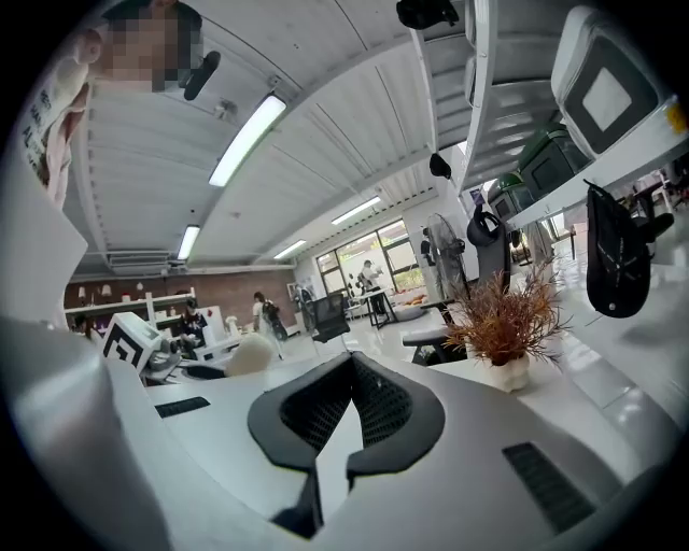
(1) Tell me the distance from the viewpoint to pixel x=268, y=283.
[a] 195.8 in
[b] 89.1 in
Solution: a
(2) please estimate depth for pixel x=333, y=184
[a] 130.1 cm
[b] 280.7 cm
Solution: b
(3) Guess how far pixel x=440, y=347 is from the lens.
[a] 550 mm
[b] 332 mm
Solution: a
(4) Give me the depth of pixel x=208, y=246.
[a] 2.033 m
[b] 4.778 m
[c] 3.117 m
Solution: c
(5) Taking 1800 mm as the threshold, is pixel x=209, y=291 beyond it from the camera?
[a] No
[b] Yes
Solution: b
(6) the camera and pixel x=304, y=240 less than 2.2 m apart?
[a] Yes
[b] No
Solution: b
